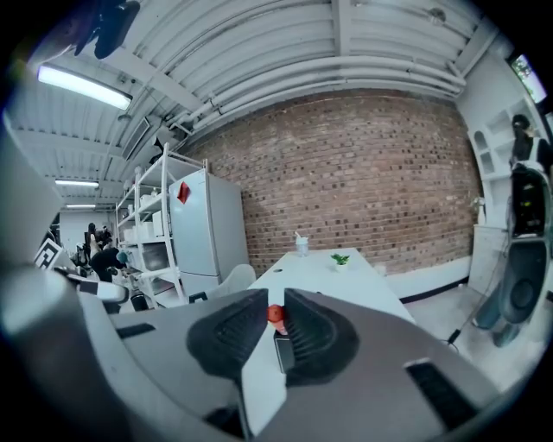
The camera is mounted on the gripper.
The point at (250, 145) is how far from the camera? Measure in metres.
1.462 m
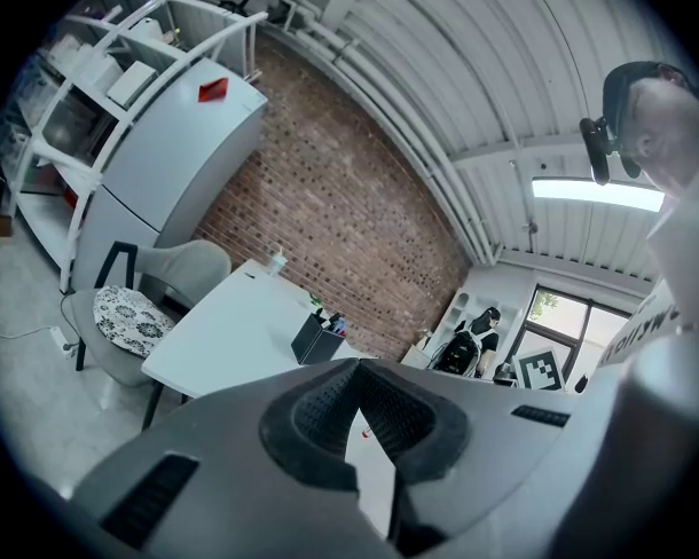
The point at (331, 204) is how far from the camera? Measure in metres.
1.490 m
